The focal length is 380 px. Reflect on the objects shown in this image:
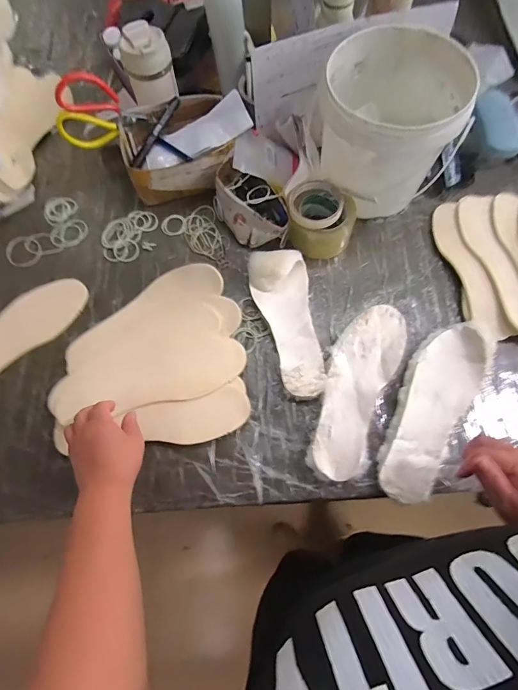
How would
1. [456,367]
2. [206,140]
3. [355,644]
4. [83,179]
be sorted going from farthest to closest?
[83,179]
[206,140]
[456,367]
[355,644]

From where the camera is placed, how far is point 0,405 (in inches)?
22.20

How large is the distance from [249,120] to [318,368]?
41.9 cm

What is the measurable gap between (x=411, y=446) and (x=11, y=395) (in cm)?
59.0

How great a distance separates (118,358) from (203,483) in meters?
0.229

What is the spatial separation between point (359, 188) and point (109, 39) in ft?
1.934

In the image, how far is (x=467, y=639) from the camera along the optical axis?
202mm

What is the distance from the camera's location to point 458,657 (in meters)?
0.195

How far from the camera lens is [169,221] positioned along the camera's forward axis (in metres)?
0.680

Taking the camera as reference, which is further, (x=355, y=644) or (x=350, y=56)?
(x=350, y=56)

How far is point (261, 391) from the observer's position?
0.572 m

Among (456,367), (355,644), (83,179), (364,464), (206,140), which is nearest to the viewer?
(355,644)

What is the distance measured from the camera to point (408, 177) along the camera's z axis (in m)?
0.614

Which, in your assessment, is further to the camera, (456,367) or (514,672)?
(456,367)

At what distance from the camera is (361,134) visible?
51.3 centimetres

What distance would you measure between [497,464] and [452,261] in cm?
36.4

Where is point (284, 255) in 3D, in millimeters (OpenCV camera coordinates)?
(41, -144, 602)

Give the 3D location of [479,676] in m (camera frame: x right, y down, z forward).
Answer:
(0.108, 0.162, 0.184)

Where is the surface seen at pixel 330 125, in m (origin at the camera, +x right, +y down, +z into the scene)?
(0.105, -0.323, 0.552)

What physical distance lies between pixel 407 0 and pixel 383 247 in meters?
0.372

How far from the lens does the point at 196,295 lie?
600 millimetres

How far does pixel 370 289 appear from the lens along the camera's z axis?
622 millimetres
